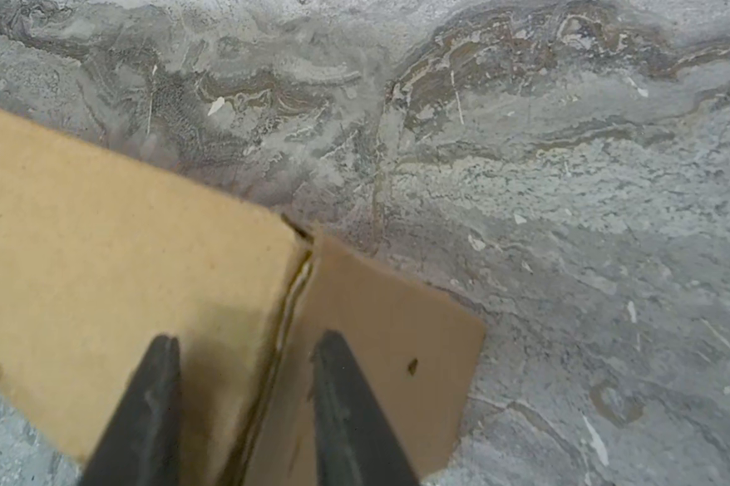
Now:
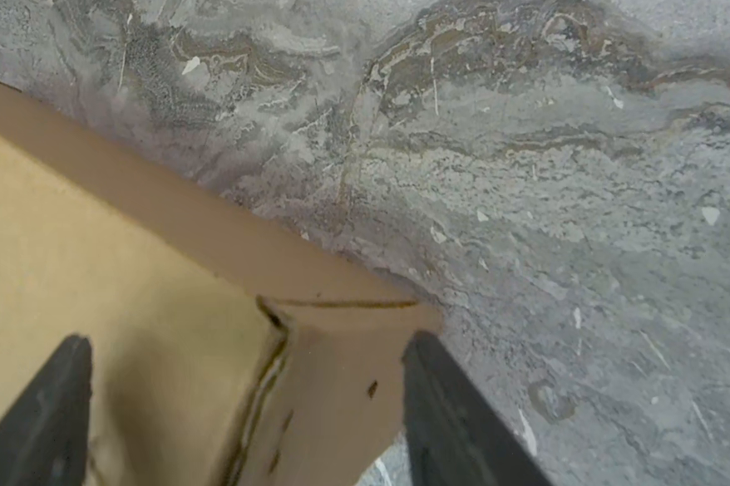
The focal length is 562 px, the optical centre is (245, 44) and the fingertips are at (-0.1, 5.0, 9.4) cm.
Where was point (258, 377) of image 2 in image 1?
[288, 284]
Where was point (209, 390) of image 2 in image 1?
[242, 302]
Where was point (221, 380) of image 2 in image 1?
[252, 291]
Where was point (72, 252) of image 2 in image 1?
[107, 207]
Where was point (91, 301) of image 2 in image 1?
[125, 246]
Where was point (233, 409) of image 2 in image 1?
[266, 314]
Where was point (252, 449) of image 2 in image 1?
[286, 358]
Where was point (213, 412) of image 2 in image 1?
[247, 319]
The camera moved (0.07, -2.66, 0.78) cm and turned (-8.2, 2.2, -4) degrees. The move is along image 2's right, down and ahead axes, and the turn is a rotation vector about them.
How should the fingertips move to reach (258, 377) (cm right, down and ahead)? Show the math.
Match in image 1: (288, 284)
Lens distortion: small
Without the rotation = (288, 284) rotated by (8.2, -2.2, 4) degrees = (252, 195)
Parallax in y = 195 - 377 = -182 px
Pixels from centre = 195 - 44 = 151 px
Depth = (focal length · move down - pixels from centre · move ahead) / parallax = (562 · (-2.66) - 151 · 0.78) / (-182) = (-1494.92 - 117.78) / (-182) = -1612.7 / (-182) = 8.9 cm
Right of the camera ≈ 0.2 cm
Down from the camera ≈ 4.9 cm
From the fingertips = (right, down, depth) - fingertips = (0.2, 4.9, 8.9) - (-0.1, 5.0, 9.4) = (0.3, -0.1, -0.5) cm
Between the fingers? yes
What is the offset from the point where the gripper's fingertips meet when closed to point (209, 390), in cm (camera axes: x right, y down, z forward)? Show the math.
Match in image 1: (242, 302)
Lens distortion: small
Without the rotation = (242, 302) rotated by (8.2, -2.2, 4) degrees = (207, 209)
Parallax in y = 209 - 390 = -181 px
Pixels from centre = 209 - 44 = 165 px
Depth = (focal length · move down - pixels from centre · move ahead) / parallax = (562 · (-2.66) - 165 · 0.78) / (-181) = (-1494.92 - 128.7) / (-181) = -1623.62 / (-181) = 9.0 cm
Right of the camera ≈ -0.6 cm
Down from the camera ≈ 5.2 cm
From the fingertips = (right, down, depth) - fingertips = (-0.6, 5.2, 9.0) - (-0.1, 5.0, 9.4) = (-0.5, 0.2, -0.4) cm
Between the fingers? yes
